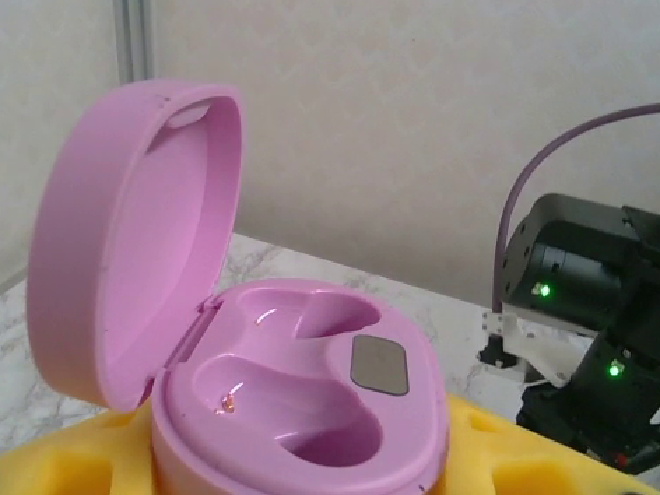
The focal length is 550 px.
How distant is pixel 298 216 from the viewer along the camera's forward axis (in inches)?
31.77

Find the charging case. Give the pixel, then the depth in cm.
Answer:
(298, 438), 7.4 cm

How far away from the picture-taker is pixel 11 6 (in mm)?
544

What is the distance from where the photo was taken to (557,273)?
1.039 feet

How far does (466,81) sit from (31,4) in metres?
0.484

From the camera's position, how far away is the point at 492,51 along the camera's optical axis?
617 millimetres

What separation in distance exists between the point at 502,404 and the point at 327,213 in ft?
1.172

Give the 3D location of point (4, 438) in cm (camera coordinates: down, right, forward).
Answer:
(16.2, -27.7, 44.1)

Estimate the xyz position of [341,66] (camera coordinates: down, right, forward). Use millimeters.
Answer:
(-221, 14, 679)

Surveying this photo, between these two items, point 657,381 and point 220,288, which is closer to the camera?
point 657,381

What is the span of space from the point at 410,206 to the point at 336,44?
0.227 metres

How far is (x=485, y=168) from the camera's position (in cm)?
68.4

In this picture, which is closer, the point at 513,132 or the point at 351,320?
the point at 351,320

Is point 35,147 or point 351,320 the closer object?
point 351,320

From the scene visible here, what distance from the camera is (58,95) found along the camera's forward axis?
644mm

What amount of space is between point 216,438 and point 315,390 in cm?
1.9

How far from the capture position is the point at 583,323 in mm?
330

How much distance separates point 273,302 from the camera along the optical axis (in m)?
0.101
